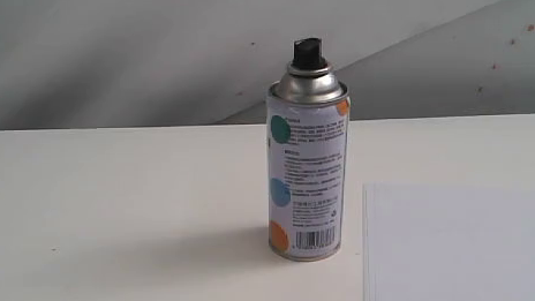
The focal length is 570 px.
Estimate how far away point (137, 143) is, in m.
0.658
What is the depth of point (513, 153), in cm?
61.0
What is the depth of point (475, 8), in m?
0.723
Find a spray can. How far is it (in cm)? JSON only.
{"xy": [307, 172], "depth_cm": 41.0}
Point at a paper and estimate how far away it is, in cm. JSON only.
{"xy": [499, 265], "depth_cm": 44.4}
